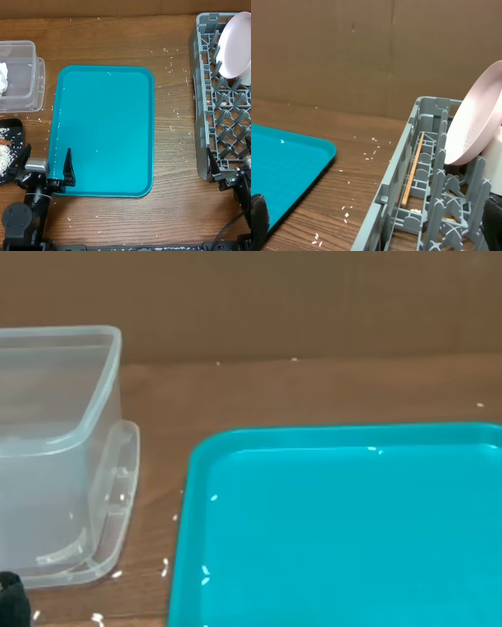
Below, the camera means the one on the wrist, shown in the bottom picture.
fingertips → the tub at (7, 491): 0.234 m
